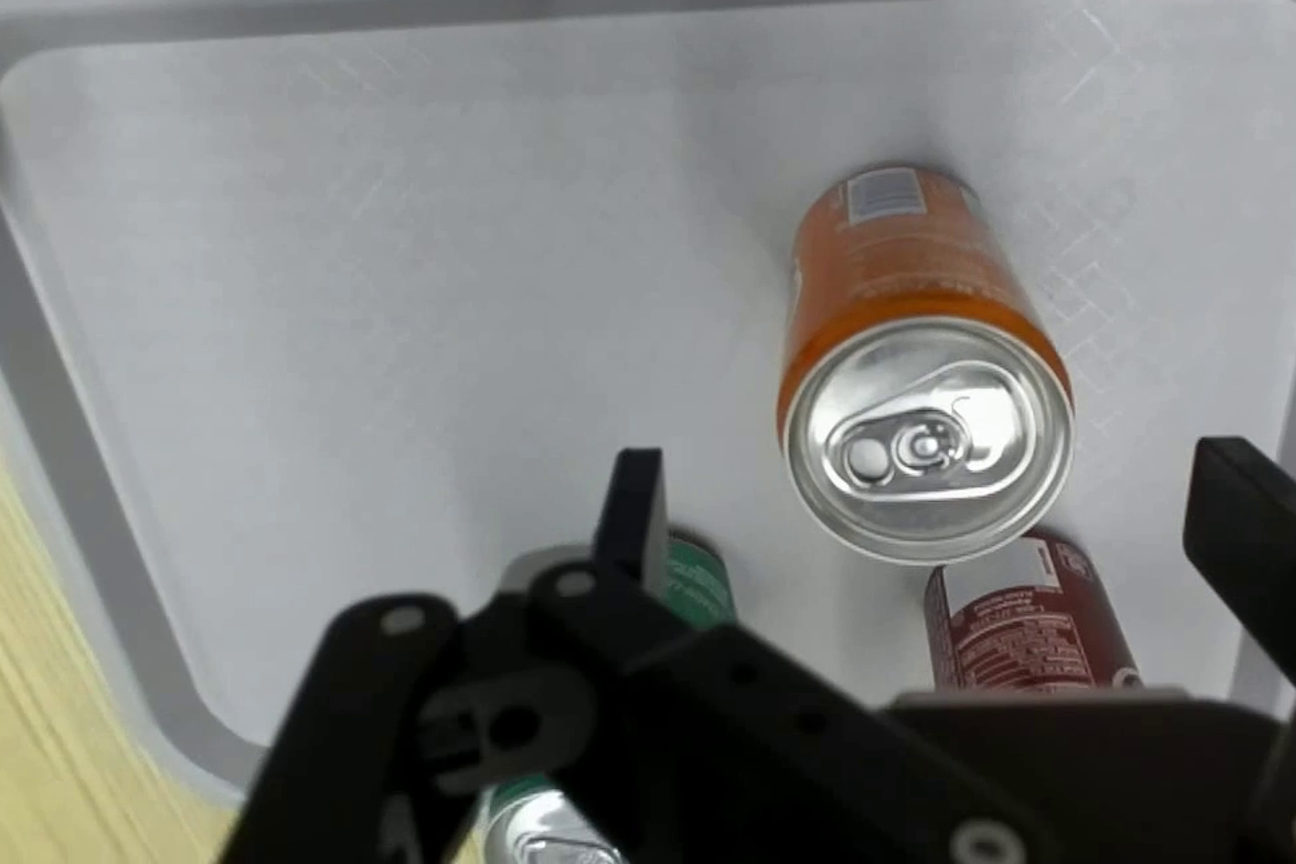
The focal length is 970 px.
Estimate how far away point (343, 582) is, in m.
0.340
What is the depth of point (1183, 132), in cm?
25.5
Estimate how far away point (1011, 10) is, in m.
0.245
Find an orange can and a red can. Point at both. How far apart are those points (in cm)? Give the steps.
Orange can: pixel (922, 394), depth ≈ 17.7 cm
Red can: pixel (1023, 628), depth ≈ 26.7 cm
Gap in the image plane ≈ 7.9 cm
Depth gap = 26.7 - 17.7 = 9.0 cm
Total distance = √(gap in the image plane² + depth gap²) = √(7.9² + 9.0²) = 12.0 cm
